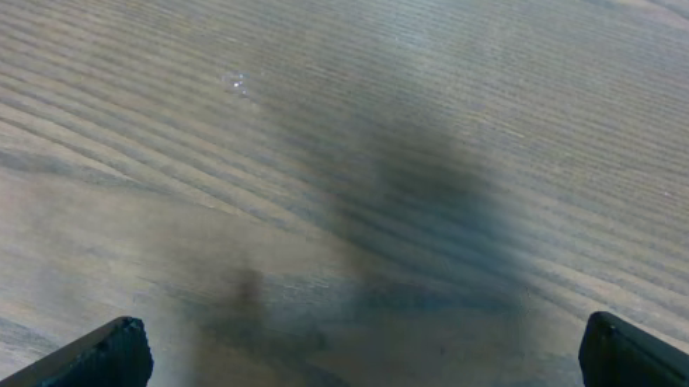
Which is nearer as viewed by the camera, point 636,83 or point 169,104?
point 169,104

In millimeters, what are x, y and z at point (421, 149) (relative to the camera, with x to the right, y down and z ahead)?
(35, -20, 203)

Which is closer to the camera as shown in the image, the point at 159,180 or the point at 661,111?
the point at 159,180

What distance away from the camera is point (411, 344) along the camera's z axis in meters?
0.170

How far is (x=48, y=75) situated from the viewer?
0.205 m

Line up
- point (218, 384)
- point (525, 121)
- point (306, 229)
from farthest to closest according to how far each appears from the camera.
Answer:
point (525, 121), point (306, 229), point (218, 384)

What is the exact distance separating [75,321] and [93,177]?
57 millimetres

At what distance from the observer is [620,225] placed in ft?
0.639

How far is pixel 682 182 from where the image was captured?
206mm

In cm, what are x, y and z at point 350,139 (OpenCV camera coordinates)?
(0.3, -2.4, 20.3)

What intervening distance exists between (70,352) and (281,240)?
108mm

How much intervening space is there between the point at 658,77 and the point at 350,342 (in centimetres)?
20.8

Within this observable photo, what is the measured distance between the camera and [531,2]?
0.805 feet

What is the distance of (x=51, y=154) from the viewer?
0.624 feet

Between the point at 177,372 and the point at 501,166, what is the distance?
0.506 feet

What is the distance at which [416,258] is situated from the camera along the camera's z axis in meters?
0.183

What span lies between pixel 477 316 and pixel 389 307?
34 mm

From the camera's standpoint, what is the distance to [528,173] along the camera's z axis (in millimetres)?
202

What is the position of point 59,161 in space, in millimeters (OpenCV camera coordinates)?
(-118, -13, 189)

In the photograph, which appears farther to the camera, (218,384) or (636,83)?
(636,83)

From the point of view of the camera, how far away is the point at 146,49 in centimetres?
21.5

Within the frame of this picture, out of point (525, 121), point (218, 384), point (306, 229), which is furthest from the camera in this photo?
point (525, 121)

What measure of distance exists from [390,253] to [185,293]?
0.079 meters
